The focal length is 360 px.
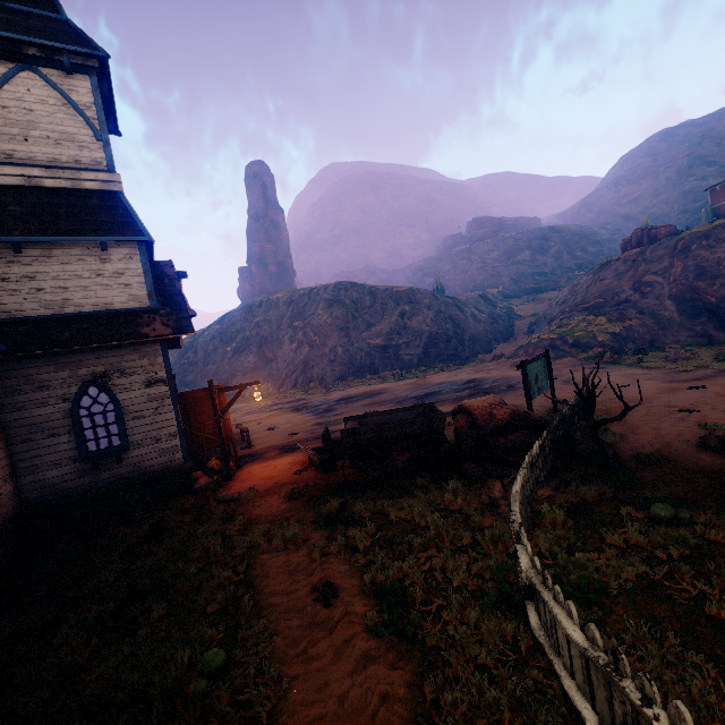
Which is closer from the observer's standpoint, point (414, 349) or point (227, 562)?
point (227, 562)

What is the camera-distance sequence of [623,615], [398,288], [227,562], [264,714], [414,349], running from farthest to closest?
[398,288]
[414,349]
[227,562]
[623,615]
[264,714]

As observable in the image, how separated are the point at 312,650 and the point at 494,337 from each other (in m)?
40.0

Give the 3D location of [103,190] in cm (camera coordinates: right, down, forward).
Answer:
(-779, -516, 1091)

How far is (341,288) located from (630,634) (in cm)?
4749

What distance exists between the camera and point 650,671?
3.58 meters

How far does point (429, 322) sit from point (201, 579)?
120 feet

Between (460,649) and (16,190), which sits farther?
(16,190)

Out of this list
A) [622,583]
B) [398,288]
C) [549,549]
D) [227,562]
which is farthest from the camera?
[398,288]

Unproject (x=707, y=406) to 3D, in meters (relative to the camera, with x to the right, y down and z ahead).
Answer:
(10.71, 1.35, 11.25)

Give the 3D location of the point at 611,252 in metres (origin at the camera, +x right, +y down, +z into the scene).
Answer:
(42.53, -18.89, 62.00)

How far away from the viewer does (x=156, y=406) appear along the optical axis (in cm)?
1103

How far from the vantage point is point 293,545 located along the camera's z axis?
23.1 ft

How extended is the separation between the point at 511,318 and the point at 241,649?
49170 mm

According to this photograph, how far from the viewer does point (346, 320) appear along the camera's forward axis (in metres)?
44.0

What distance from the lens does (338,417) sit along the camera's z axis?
19.9 m

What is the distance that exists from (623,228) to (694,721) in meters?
84.8

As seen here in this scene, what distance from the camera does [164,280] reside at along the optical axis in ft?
40.2

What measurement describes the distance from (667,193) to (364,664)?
9059 cm

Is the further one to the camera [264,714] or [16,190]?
[16,190]

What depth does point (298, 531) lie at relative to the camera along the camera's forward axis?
734 cm

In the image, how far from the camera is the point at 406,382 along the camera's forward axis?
99.6 feet

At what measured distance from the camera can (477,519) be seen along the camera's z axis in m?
6.70
